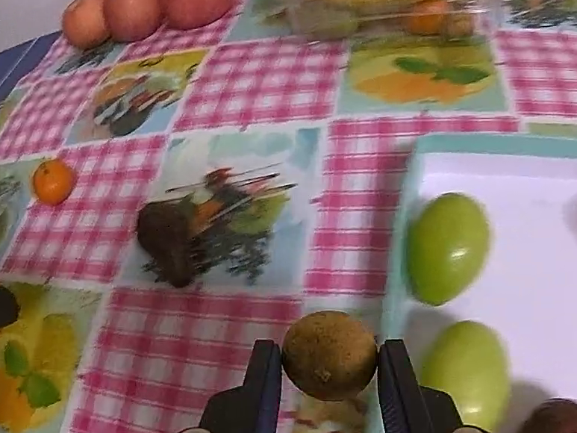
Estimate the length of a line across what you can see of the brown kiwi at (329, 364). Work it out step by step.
Actual size ≈ 2.5 cm
Edge pixels: (329, 310), (329, 401)
Apparent size = 401 − 310 = 91 px
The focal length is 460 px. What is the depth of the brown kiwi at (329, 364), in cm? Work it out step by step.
Distance = focal length × actual size / apparent size = 460 × 2.5 / 91 = 12.6 cm
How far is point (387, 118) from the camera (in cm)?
28.3
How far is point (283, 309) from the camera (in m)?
0.232
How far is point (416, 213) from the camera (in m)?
0.229
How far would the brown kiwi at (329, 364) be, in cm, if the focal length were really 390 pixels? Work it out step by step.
Distance = focal length × actual size / apparent size = 390 × 2.5 / 91 = 10.7 cm
